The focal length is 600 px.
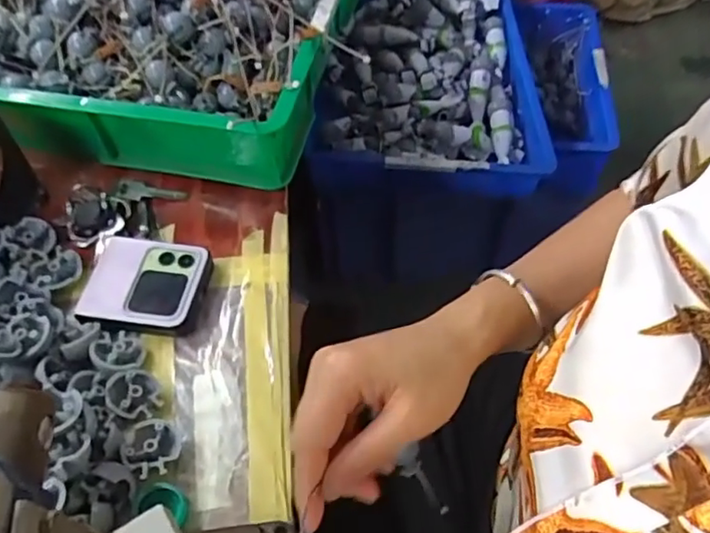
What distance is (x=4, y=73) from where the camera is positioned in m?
0.568

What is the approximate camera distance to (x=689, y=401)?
23.5 centimetres

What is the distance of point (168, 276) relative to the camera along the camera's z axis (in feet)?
1.615

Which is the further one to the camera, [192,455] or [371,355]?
[192,455]

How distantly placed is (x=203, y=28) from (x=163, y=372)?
1.042ft

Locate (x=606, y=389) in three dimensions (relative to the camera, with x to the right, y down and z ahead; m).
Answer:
(0.115, 0.056, 0.269)

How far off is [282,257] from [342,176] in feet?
1.292

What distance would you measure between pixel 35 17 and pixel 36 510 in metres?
0.552

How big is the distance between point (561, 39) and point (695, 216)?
4.167 feet

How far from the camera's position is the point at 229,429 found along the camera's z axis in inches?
16.99

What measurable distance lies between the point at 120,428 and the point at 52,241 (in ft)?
0.644

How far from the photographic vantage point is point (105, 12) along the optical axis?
23.35 inches

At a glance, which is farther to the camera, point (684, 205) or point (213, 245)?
point (213, 245)

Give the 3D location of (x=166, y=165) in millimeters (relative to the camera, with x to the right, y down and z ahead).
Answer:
(-174, -92, 565)

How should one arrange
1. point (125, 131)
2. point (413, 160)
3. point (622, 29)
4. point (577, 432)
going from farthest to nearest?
point (622, 29) → point (413, 160) → point (125, 131) → point (577, 432)

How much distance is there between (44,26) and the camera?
58.4 cm

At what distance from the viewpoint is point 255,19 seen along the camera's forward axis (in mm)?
613

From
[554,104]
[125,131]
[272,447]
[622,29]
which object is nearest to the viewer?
[272,447]

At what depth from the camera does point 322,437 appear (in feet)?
0.978

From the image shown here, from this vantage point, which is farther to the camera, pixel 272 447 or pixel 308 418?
pixel 272 447

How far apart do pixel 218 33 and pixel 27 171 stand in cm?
21.2

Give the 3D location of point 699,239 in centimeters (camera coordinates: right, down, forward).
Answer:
(14.8, -1.1, 25.3)

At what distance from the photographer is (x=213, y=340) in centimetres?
47.1
